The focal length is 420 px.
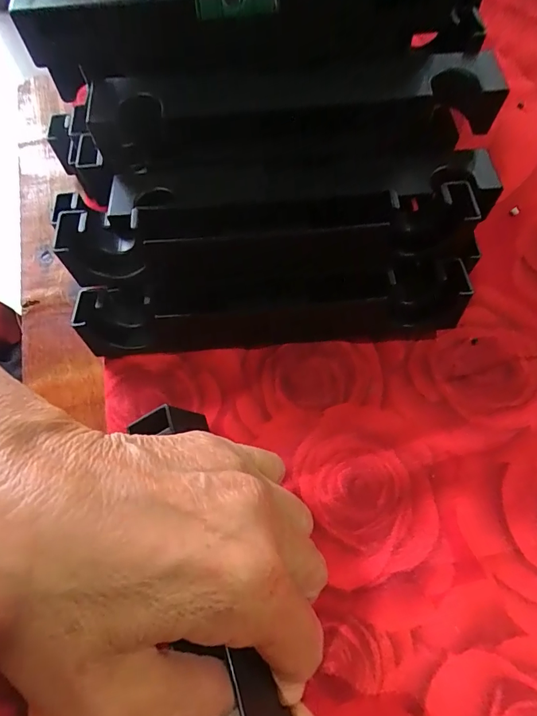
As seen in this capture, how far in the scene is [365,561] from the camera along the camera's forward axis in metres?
0.18

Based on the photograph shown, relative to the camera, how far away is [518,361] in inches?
8.66

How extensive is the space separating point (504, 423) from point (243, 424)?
12.8 cm

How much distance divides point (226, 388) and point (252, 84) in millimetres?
141

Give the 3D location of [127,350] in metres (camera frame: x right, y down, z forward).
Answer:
(-0.077, -0.004, 0.227)

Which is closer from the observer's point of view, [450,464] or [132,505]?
[132,505]

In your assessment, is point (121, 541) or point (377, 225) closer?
point (121, 541)

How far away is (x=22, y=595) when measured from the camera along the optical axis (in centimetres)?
10.0

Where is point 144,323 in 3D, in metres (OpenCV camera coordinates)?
(-0.066, -0.019, 0.222)

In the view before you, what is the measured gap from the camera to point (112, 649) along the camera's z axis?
4.20 inches

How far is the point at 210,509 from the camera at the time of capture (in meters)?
0.13

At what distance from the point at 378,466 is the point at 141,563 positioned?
0.408ft

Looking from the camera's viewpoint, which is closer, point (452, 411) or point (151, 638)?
point (151, 638)

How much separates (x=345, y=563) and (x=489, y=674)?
6.5cm

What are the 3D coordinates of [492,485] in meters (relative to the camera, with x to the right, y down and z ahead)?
(0.104, 0.060, 0.194)

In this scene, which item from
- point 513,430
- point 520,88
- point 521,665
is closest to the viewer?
point 521,665

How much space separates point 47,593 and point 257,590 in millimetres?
53

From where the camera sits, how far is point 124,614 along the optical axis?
107 millimetres

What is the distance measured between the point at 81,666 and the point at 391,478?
142 mm

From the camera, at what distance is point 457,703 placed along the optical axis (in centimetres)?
15.9

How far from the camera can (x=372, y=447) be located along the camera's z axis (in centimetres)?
20.5

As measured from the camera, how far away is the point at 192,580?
0.11m

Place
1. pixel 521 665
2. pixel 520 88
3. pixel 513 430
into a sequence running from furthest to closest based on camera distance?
pixel 520 88 > pixel 513 430 > pixel 521 665
